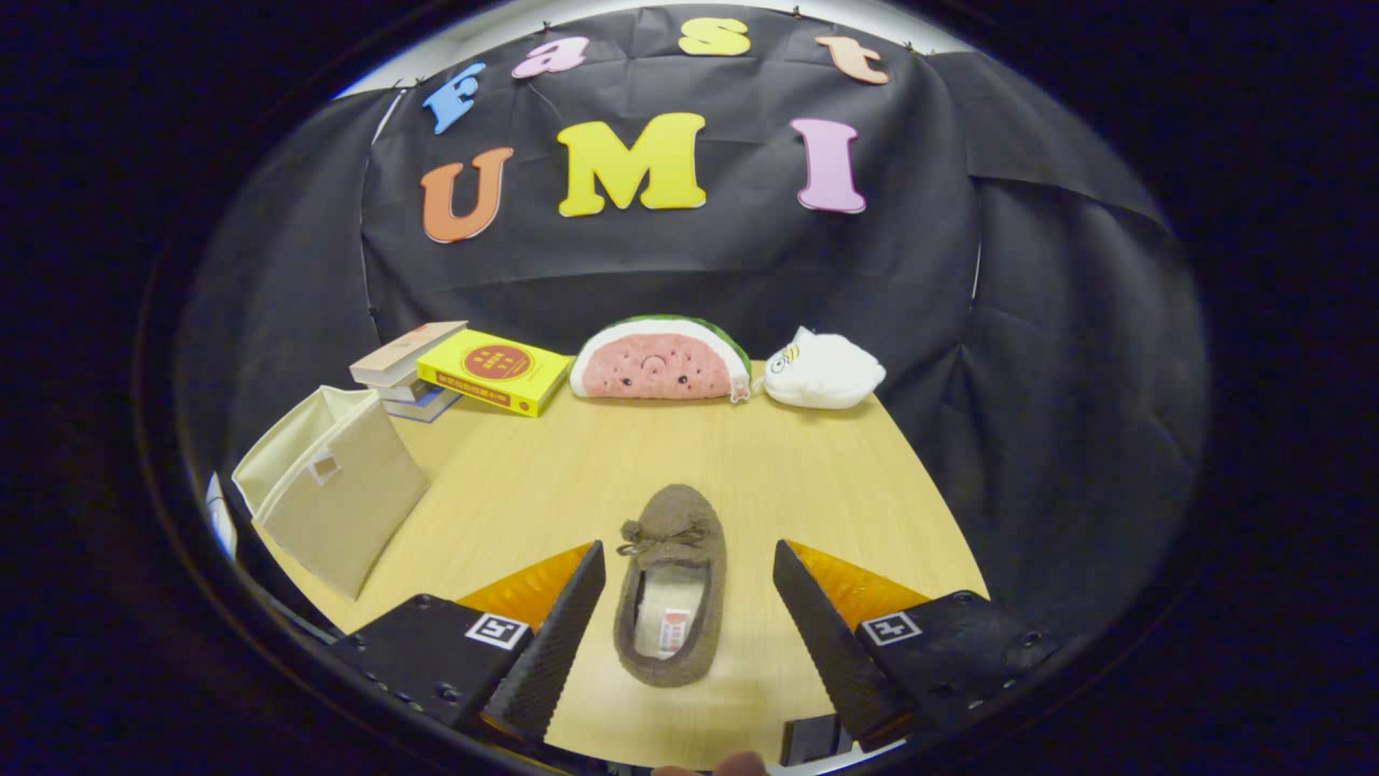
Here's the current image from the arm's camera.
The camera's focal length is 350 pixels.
Question: Does nudging the white soft toy toward the left edge of the picture mean closing in on the yellow book sideways?
Answer: yes

Question: Reading the objects left to right like words in a sentence, does the white soft toy come after or before the yellow book?
Answer: after

